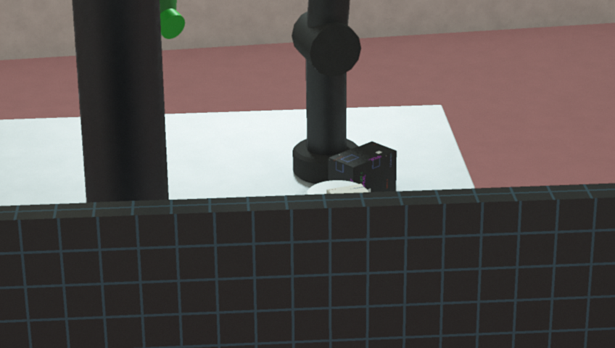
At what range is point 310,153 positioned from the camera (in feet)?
6.651

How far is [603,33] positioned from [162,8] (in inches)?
145.52

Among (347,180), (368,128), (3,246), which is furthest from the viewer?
(368,128)

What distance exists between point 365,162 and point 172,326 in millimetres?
948

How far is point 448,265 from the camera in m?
0.927

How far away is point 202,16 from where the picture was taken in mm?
5045

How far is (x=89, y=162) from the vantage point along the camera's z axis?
1359 mm

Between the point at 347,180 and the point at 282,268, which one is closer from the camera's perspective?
the point at 282,268

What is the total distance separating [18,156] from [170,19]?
531 mm

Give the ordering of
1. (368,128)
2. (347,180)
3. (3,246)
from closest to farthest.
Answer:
(3,246)
(347,180)
(368,128)

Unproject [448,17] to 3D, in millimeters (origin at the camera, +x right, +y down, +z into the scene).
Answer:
(466, -518, 5181)

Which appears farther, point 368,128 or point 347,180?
point 368,128

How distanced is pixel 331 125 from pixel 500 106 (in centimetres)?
264.8

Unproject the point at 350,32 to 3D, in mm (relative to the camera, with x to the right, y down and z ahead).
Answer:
(54, -176, 1950)

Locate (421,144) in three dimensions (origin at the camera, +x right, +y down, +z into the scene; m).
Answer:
(0.156, -0.040, 2.140)

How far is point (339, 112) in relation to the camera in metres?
2.003

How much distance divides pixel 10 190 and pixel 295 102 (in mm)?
2654

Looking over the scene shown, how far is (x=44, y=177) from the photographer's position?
6.730 feet

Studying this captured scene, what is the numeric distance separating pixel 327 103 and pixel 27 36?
3144mm

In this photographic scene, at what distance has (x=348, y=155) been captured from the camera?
1880mm

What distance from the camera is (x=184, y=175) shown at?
205.4 centimetres

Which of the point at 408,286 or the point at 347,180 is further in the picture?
the point at 347,180

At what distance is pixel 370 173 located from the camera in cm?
187.3
